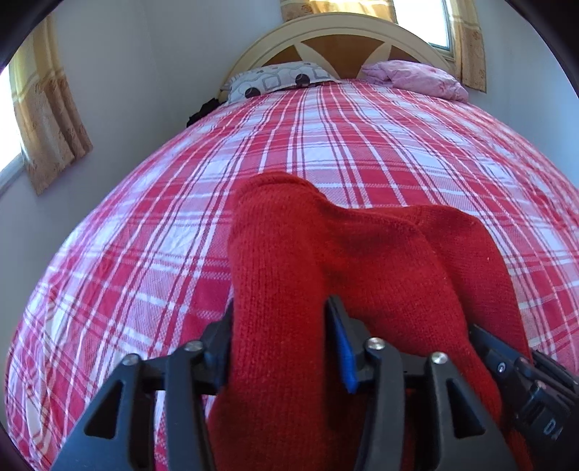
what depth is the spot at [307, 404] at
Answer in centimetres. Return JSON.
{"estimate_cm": 7.2}

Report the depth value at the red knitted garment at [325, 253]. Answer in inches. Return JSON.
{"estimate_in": 5.3}

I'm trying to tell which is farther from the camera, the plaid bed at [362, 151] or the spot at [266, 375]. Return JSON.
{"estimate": "plaid bed at [362, 151]"}

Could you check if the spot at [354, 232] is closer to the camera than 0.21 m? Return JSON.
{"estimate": true}

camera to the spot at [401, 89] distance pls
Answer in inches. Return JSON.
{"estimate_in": 30.1}

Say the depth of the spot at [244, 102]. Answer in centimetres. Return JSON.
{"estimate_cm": 83.3}

